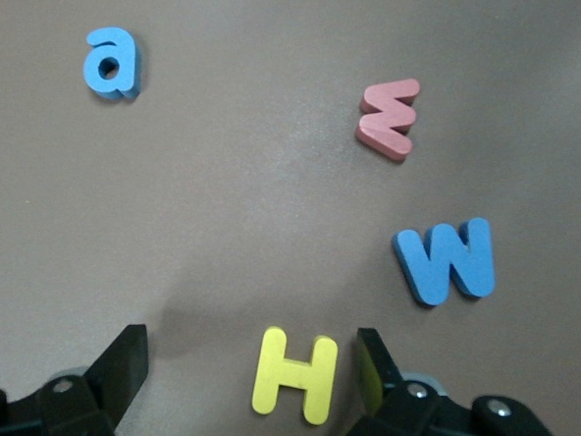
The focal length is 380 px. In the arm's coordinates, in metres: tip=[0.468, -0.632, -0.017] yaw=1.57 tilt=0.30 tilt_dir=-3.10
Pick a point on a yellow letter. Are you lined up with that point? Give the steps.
Yellow letter: pixel (313, 376)
Spot straight below the gripper: (252, 348)
Gap right in the image ≈ 0.025 m
Gap up in the image ≈ -0.008 m
Image right, in the arm's axes = (cos(yaw), sin(yaw)) = (cos(1.57), sin(1.57)) = (0.001, 1.000)
Image up, in the arm's axes = (-sin(yaw), cos(yaw)) = (-1.000, 0.001)
Move = gap right × image right + gap up × image up = 0.025 × (0.001, 1.000) + (-0.008) × (-1.000, 0.001) = (0.008, 0.025) m
Target = tip + move = (0.468, -0.632) + (0.008, 0.025) = (0.476, -0.607) m
Length of the move = √(0.008² + 0.025²) = 0.026 m
Lined up (within 0.02 m)? 0.026 ≥ 0.02, so no
